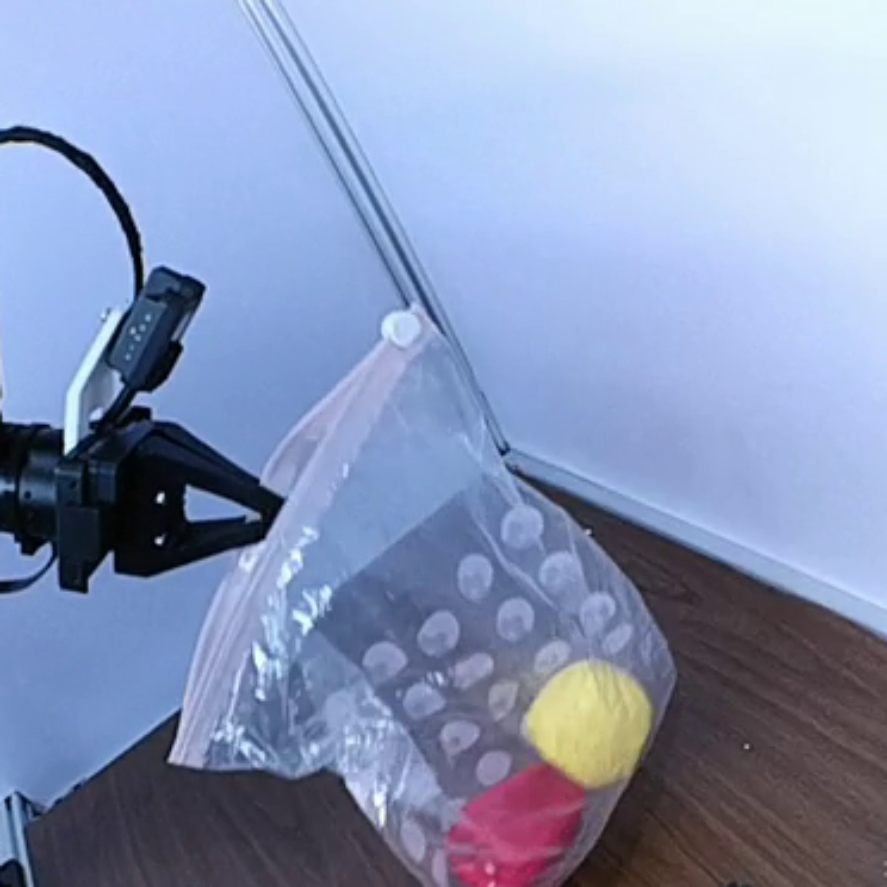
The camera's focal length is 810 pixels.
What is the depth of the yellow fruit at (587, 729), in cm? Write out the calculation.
Physical span ≈ 6.3 cm
Edges: (561, 769), (625, 674)
Apparent span = √((625 - 561)² + (769 - 674)²) = 115 px
Depth = focal length · physical span / apparent span = 810 · 6.3 / 115 = 44.4 cm
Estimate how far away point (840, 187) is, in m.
0.38
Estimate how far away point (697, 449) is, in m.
0.65
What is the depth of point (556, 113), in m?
0.54
